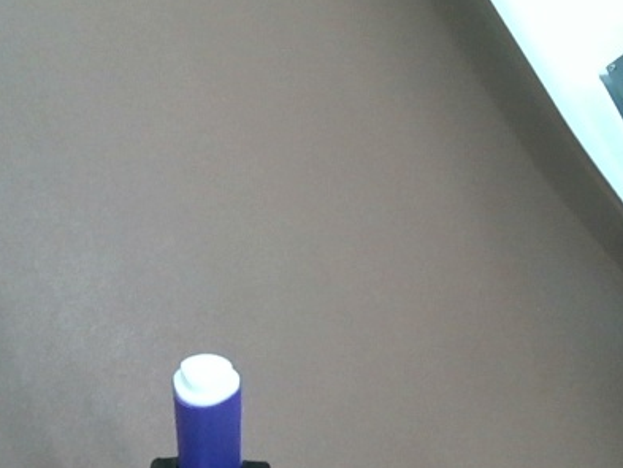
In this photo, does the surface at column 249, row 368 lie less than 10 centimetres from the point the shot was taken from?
No
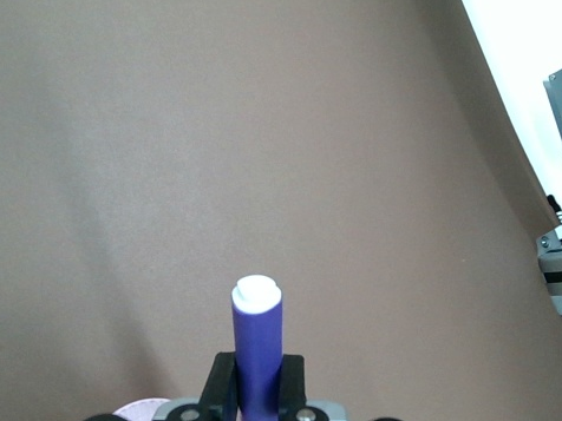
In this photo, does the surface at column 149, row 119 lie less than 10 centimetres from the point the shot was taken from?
No
